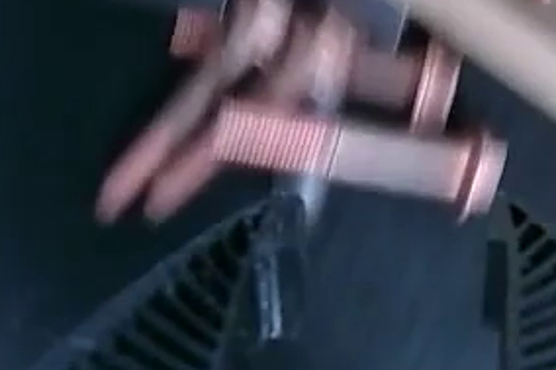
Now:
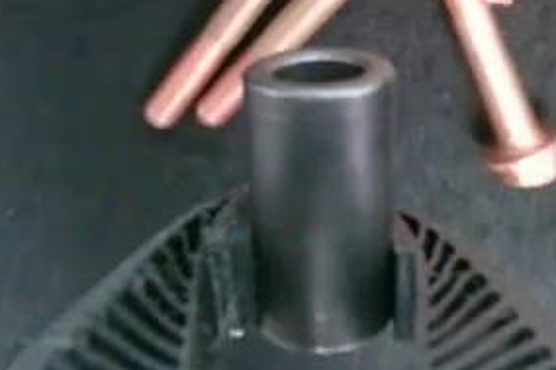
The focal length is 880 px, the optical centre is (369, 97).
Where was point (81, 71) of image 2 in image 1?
[35, 136]
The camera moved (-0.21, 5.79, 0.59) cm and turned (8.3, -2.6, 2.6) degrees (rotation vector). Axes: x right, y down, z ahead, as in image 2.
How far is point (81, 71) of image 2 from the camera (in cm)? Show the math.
Same point in image 1: (35, 136)
Lens distortion: small
With the camera's turn undone = (35, 136) rotated by (-8.3, 2.6, -2.6) degrees = (79, 278)
Shift in y = 278 - 71 = 207 px
Pixels from centre = 278 - 97 = 181 px
Depth = (focal length * move down - pixels from centre * move ahead) / shift = (880 * 5.79 - 181 * 0.59) / 207 = (5095.2 - 106.79) / 207 = 4988.41 / 207 = 24.1 cm
